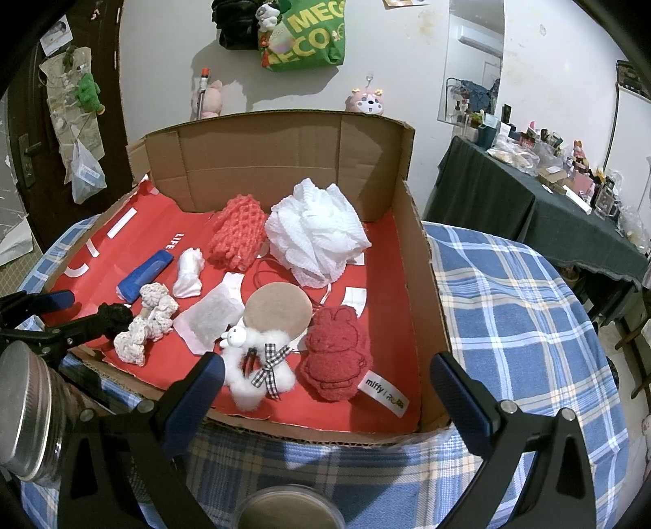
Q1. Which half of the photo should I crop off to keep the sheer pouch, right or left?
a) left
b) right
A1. b

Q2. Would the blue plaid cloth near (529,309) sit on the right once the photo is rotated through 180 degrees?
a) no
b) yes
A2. a

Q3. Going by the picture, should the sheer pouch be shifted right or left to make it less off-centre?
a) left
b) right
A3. b

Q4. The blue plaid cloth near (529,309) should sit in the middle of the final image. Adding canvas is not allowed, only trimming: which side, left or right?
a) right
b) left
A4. b

